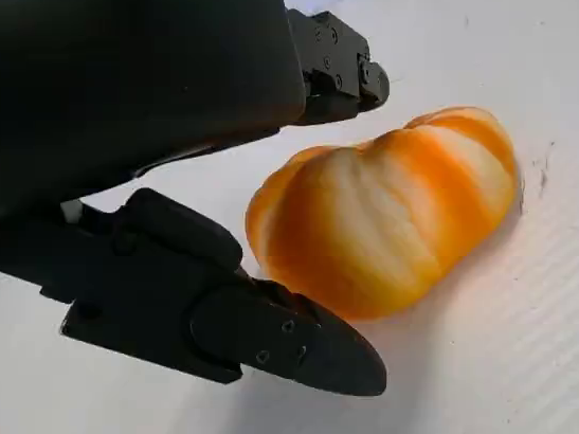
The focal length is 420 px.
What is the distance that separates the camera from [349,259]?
0.424 feet

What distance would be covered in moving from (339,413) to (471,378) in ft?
0.148

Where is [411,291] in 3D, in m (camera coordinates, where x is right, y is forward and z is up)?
(0.039, 0.133, -0.024)

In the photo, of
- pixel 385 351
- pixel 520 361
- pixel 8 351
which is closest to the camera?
pixel 520 361

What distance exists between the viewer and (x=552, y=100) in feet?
0.609

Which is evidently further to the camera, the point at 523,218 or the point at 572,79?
the point at 572,79

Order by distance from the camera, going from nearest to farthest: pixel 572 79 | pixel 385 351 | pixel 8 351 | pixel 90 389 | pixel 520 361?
1. pixel 520 361
2. pixel 385 351
3. pixel 572 79
4. pixel 90 389
5. pixel 8 351

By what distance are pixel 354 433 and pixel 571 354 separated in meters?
0.069

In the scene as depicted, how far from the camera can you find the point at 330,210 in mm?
130

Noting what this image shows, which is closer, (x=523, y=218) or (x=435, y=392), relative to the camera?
(x=435, y=392)

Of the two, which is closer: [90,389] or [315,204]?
[315,204]

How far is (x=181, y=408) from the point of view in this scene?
180 millimetres

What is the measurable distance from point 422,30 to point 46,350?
0.350 meters

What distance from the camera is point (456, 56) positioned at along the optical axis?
0.258 metres

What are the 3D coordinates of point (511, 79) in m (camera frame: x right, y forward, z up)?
(0.116, 0.212, 0.072)

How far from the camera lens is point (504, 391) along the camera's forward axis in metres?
0.114

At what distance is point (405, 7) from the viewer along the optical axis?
35.0 cm

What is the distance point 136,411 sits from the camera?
0.195 m

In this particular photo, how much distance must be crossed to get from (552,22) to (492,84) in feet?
0.185

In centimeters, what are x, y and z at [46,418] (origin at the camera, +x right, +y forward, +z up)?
(-13.2, 23.0, -11.0)

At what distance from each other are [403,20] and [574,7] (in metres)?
0.136

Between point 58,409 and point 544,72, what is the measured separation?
0.310 metres

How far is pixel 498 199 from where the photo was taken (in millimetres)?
141
